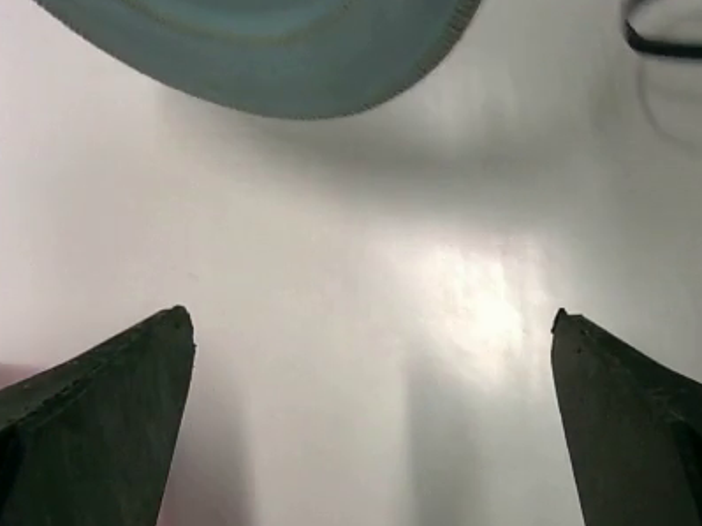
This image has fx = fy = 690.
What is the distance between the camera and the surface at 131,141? 34.0 cm
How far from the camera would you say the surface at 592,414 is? 11.9 cm
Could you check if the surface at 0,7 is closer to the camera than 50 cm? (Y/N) Y
